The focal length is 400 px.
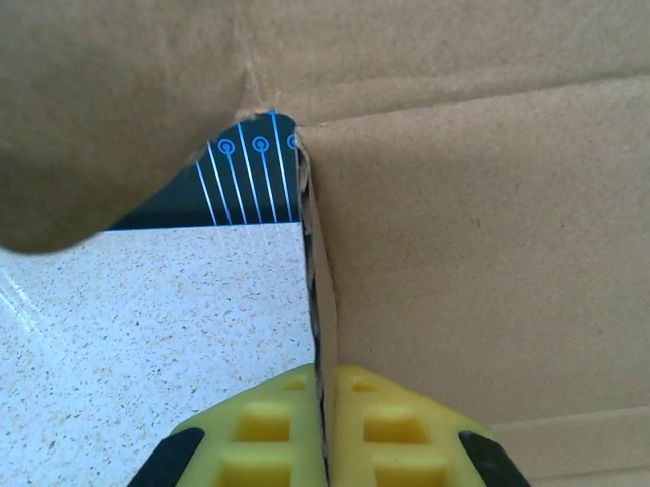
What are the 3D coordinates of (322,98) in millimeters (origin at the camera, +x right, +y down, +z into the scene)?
(-1, -31, 85)

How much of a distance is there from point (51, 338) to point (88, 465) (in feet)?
0.451

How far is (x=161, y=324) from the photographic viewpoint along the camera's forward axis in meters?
0.340

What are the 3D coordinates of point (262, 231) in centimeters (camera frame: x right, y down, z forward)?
(-6.8, -1.2, 43.3)

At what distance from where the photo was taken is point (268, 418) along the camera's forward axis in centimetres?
7.0

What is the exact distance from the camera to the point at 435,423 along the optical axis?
0.065 metres

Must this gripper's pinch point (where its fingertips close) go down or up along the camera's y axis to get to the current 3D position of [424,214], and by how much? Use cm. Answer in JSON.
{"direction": "up", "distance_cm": 4.1}

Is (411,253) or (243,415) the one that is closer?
(243,415)

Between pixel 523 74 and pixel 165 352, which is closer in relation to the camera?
pixel 523 74

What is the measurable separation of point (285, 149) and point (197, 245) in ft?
0.458

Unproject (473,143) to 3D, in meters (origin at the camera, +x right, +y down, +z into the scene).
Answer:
(0.035, -0.023, 0.093)

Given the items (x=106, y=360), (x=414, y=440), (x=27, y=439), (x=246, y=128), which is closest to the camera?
(x=414, y=440)

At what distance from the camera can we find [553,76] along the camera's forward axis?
0.284 feet

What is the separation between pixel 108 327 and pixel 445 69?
0.355 m

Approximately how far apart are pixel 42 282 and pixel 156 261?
117mm

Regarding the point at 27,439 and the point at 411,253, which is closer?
the point at 411,253

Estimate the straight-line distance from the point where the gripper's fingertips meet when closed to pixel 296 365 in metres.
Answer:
0.212

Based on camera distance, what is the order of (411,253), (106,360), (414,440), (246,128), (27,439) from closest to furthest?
(414,440), (411,253), (27,439), (106,360), (246,128)

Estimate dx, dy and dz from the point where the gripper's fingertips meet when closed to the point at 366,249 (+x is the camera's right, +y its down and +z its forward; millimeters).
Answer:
(9, -33, 10)

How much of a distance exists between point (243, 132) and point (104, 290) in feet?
0.680

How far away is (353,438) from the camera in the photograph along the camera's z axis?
61 mm

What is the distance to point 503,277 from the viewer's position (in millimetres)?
118

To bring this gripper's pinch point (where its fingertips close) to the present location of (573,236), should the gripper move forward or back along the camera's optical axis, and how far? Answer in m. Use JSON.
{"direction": "forward", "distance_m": 0.019}

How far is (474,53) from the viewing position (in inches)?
3.22

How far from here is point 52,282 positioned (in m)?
0.399

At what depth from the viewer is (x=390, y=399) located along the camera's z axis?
0.073m

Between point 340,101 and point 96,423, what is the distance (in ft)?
0.963
